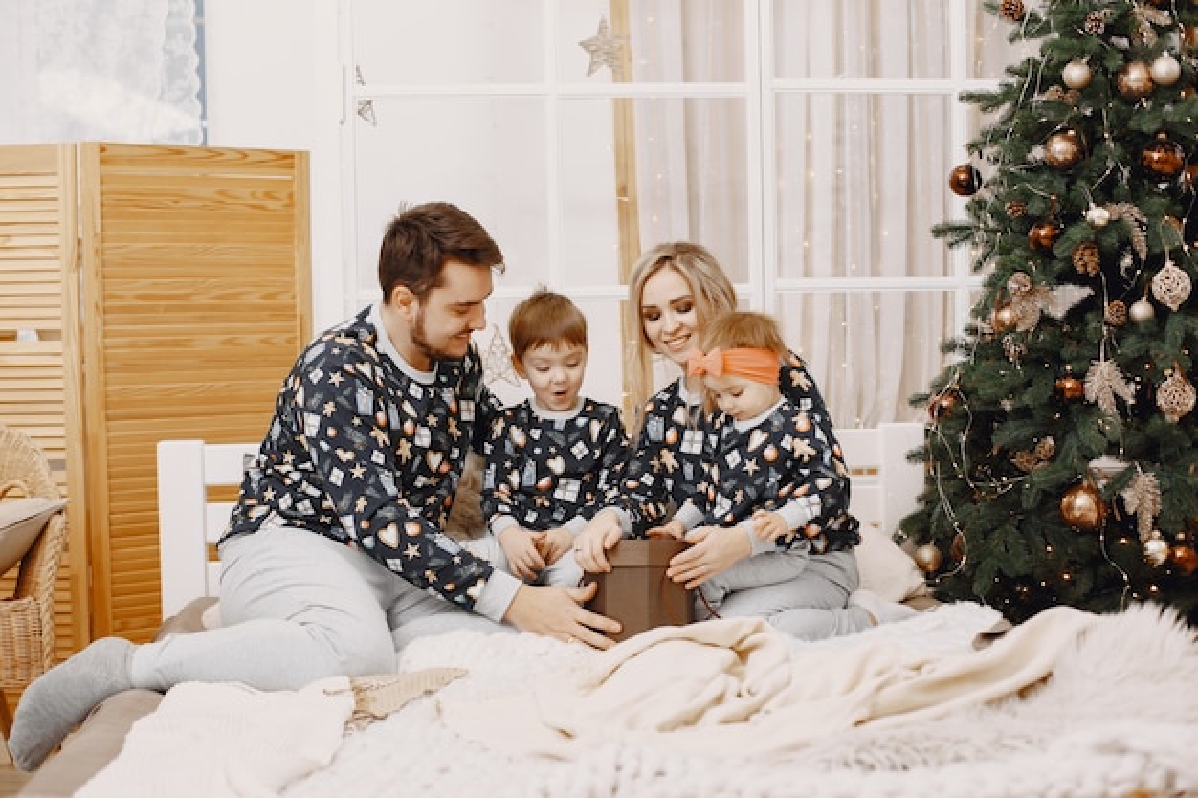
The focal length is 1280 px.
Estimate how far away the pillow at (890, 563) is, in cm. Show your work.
Opposite edges: (863, 523), (923, 591)
Real span ≈ 18.4 cm
Apparent span = √((923 - 863)² + (591 - 523)²) = 91 px
Depth = focal length × real span / apparent span = 1280 × 18.4 / 91 = 258.8 cm
